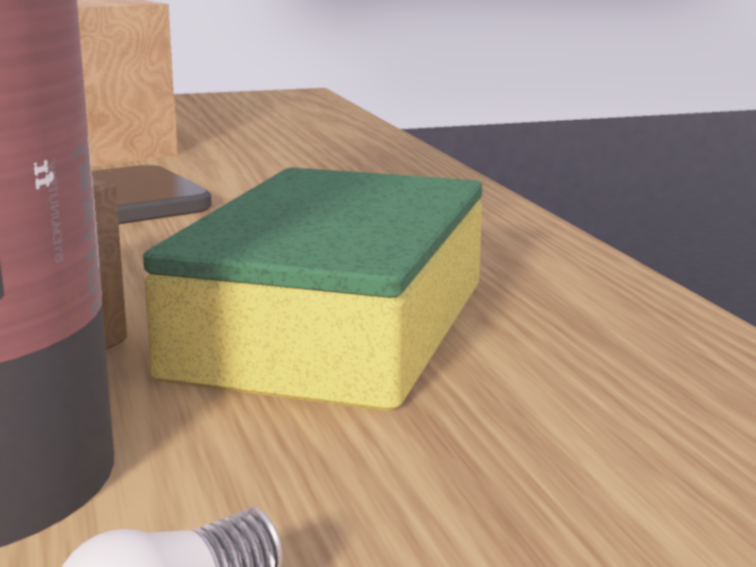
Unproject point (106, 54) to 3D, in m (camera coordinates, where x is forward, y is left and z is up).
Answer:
(0.547, 0.138, 0.116)

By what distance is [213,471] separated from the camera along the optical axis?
0.828 feet

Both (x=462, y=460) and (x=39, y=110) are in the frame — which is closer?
(x=39, y=110)

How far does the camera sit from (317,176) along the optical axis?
37.4 centimetres

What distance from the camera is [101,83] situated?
55.0 cm

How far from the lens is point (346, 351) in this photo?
0.279 metres

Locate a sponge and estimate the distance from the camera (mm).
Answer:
(316, 286), 276 mm

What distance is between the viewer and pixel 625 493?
24.3 centimetres

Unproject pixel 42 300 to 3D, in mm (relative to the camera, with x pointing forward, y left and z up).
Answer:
(216, 67, -4)

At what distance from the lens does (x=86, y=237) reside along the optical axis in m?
0.229

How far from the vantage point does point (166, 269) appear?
0.287 metres

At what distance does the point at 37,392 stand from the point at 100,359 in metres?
0.024

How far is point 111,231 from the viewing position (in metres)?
0.315

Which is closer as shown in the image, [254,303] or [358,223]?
[254,303]

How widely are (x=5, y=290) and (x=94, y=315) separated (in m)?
0.029

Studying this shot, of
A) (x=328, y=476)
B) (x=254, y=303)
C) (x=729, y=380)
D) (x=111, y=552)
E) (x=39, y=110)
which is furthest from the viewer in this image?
(x=729, y=380)

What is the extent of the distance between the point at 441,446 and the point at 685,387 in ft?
0.256

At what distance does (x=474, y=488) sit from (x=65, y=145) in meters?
0.116
